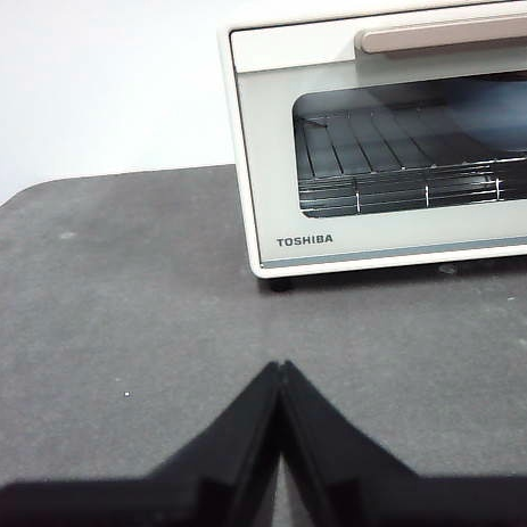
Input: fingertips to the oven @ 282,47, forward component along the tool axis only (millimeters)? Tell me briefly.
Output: 240 mm along the approach axis.
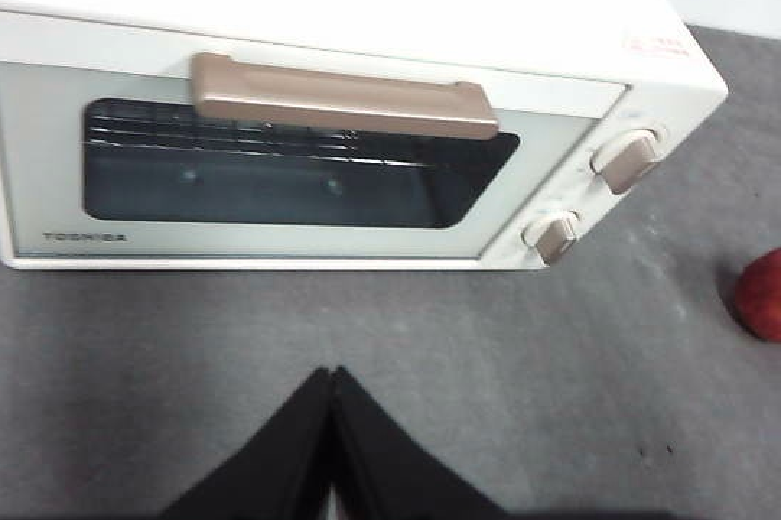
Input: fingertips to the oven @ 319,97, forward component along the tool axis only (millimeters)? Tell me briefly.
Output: 172 mm along the approach axis.
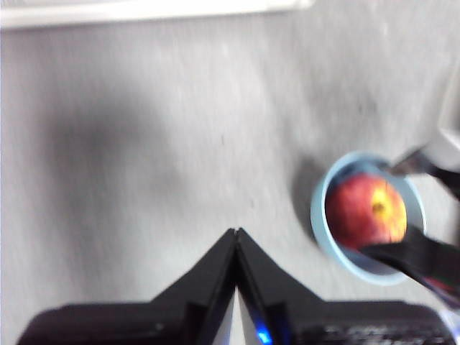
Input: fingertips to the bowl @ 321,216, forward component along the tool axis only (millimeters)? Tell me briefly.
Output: 161 mm along the approach axis.
